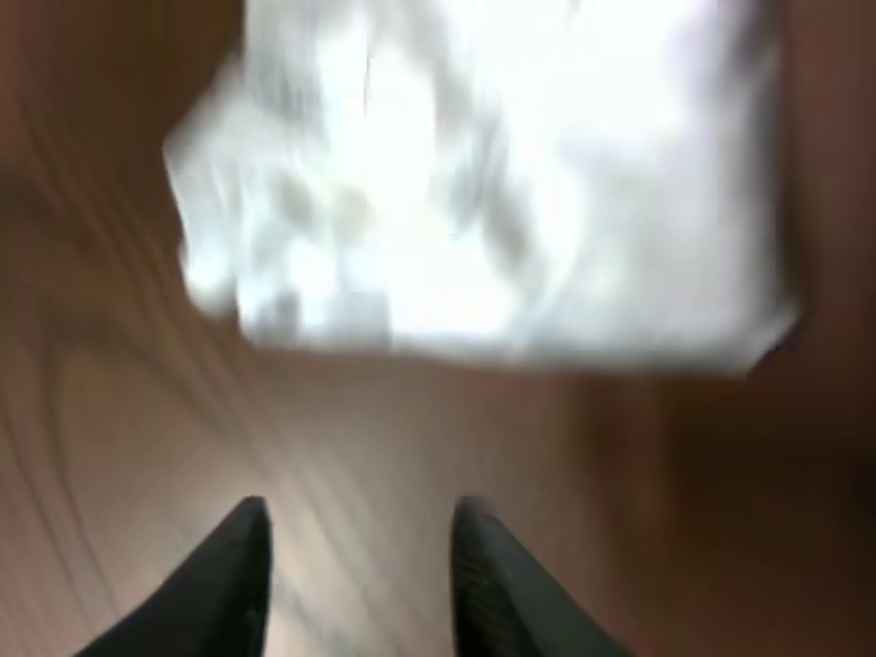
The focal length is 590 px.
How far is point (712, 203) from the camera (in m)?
0.184
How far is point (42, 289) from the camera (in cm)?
25.5
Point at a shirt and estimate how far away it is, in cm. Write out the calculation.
Location: (493, 201)
Edge pixels: (172, 187), (776, 187)
Span in pixels = 776 - 172 = 604 px
Actual span ≈ 21.4 cm
Depth = focal length * actual span / span in pixels = 590 * 21.4 / 604 = 20.9 cm
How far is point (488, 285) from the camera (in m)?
0.199
